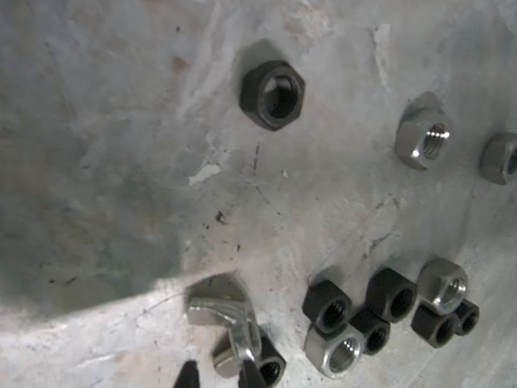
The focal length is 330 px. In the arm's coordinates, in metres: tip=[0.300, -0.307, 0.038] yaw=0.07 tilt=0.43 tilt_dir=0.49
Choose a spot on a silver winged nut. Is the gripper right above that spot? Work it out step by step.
Silver winged nut: pixel (221, 318)
Where the gripper would land: (187, 319)
Offset right in the picture ≈ 0.010 m
Offset up in the picture ≈ 0.001 m
Picture right, in the arm's axes = (cos(yaw), sin(yaw)) = (cos(0.07), sin(0.07)) = (0.998, 0.070)
Picture up, in the arm's axes = (-sin(yaw), cos(yaw)) = (-0.070, 0.998)
Move = offset right × picture right + offset up × picture up = 0.010 × (0.998, 0.070) + 0.001 × (-0.070, 0.998) = (0.010, 0.002) m
Goal = tip + move = (0.300, -0.307) + (0.010, 0.002) = (0.310, -0.305) m
Length of the move = √(0.010² + 0.002²) = 0.010 m
Lined up (within 0.02 m)? 0.010 < 0.02, so yes
